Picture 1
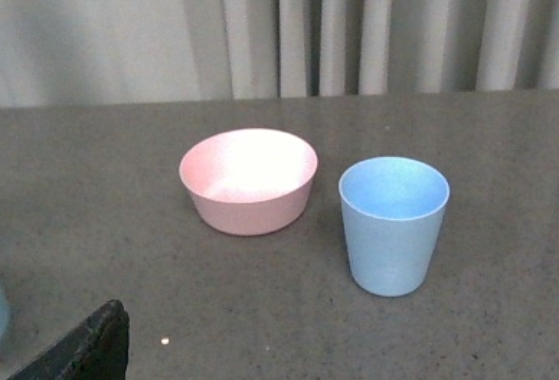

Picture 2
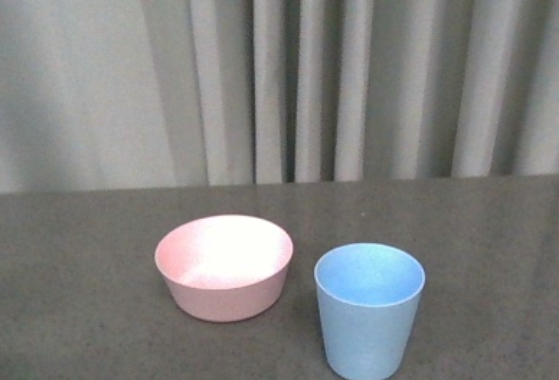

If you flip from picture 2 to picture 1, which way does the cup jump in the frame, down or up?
Up.

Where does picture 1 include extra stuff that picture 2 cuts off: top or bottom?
Bottom.

